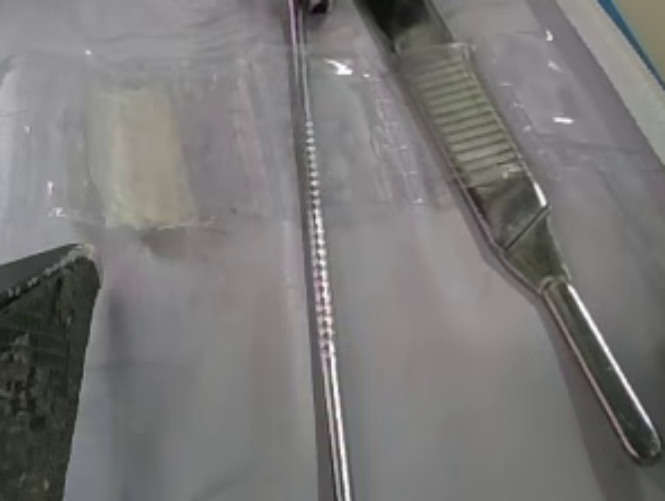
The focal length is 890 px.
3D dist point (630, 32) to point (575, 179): 4 centimeters
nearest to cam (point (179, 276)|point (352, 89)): point (179, 276)
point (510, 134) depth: 12 centimeters
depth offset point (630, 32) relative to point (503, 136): 2 centimeters
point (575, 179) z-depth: 12 centimeters
